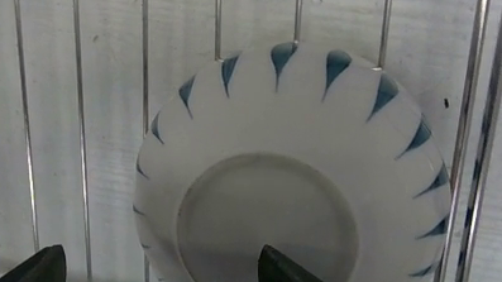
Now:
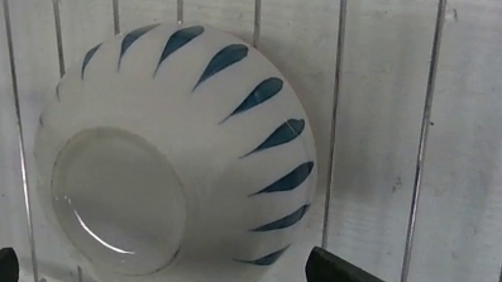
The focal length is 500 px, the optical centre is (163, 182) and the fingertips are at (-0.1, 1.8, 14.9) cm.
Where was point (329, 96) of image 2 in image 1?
[218, 74]
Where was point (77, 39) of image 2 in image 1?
out of view
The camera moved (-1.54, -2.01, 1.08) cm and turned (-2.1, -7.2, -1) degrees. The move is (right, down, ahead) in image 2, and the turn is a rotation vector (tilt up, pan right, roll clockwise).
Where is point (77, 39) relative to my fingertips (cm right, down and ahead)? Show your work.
Match in image 1: out of view, so can't triangulate
Estimated depth: about 24.6 cm
Right of the camera = (x - centre x) * depth / focal length = (77 - 163) * 24.6 / 500 = -4.2 cm
Down from the camera = (y - centre y) * depth / focal length = (39 - 182) * 24.6 / 500 = -7.0 cm
Offset = (right, down, depth) - fingertips = (-4.2, -7.0, 24.6) - (-0.1, 1.8, 14.9) = (-4.1, -8.8, 9.7) cm
Between the fingers? no
